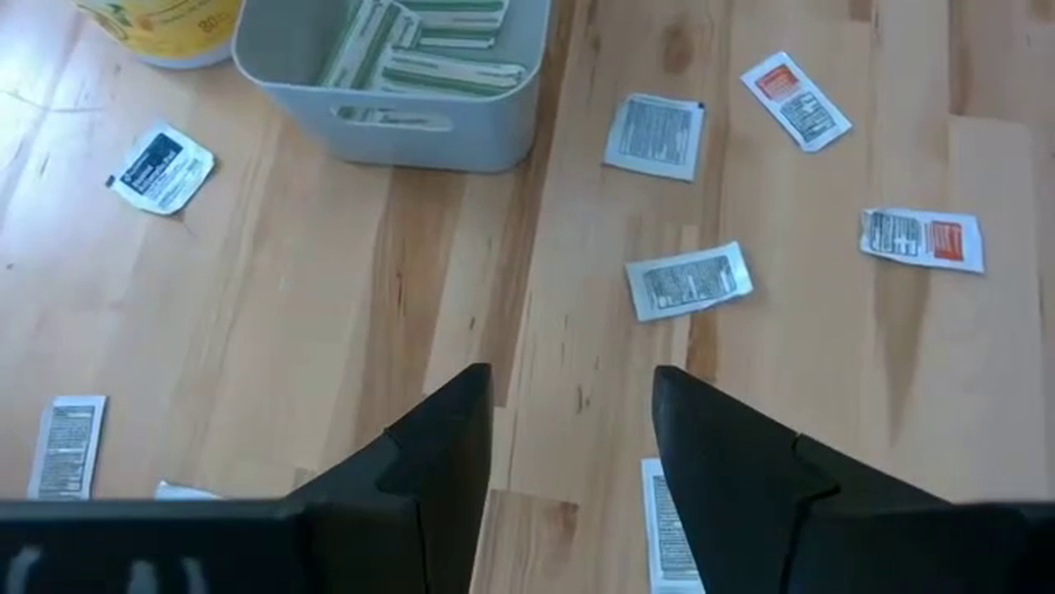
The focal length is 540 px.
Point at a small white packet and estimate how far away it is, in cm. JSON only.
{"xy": [808, 114], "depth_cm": 30.3}
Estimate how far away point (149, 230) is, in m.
0.305
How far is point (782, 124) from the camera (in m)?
0.302
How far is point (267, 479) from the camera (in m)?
0.270
